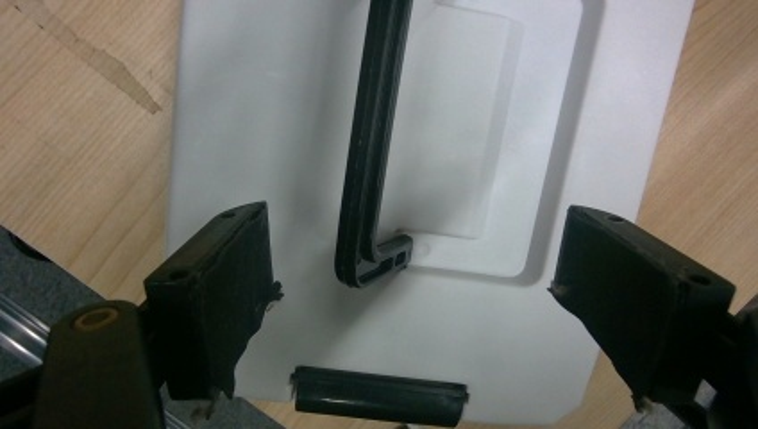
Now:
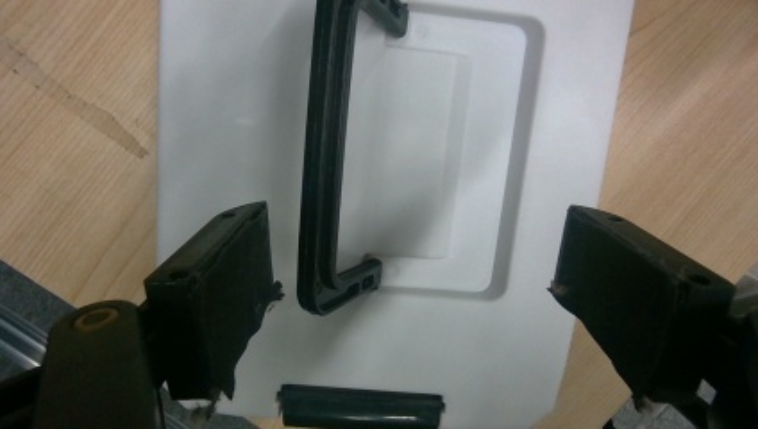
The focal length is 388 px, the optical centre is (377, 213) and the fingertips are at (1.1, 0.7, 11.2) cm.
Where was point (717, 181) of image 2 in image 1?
out of view
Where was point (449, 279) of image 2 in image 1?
[482, 262]
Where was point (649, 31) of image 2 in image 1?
[705, 12]
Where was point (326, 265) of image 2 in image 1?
[368, 232]
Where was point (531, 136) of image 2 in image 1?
[581, 112]
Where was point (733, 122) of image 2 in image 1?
out of view
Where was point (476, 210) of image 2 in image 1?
[516, 189]
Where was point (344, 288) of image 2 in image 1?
[378, 262]
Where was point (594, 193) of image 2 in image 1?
[641, 178]
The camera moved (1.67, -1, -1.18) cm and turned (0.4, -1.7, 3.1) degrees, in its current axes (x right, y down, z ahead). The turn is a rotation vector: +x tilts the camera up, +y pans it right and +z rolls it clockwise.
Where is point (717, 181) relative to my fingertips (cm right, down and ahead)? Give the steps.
Same point in image 1: out of view, so can't triangulate
Depth by eye: about 18.4 cm
Right of the camera: about 16.3 cm
Down from the camera: about -1.6 cm
From the fingertips = (right, down, depth) - fingertips = (16.3, -1.6, 18.4) - (1.1, 0.7, 11.2) = (15.2, -2.3, 7.2) cm
If I closed now, would that point be between the fingertips? no
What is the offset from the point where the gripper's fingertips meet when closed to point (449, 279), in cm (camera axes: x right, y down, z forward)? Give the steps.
Same point in image 1: (482, 262)
Lens distortion: small
With the camera's turn undone = (482, 262) rotated by (-0.4, 1.7, -3.1) degrees = (497, 259)
Parallax in x = 497 - 449 = 48 px
Pixels from centre = 497 - 377 = 120 px
Depth = (focal length * move right - pixels from centre * move ahead) / parallax = (388 * 1.67 - 120 * (-1.18)) / 48 = (647.96 - (-141.6)) / 48 = 789.56 / 48 = 16.4 cm
Right of the camera = (x - centre x) * depth / focal length = (449 - 377) * 16.4 / 388 = 3.0 cm
Down from the camera = (y - centre y) * depth / focal length = (279 - 213) * 16.4 / 388 = 2.8 cm
From the fingertips = (right, down, depth) - fingertips = (3.0, 2.8, 16.4) - (1.1, 0.7, 11.2) = (1.9, 2.1, 5.2) cm
If I closed now, would that point be between the fingertips? no
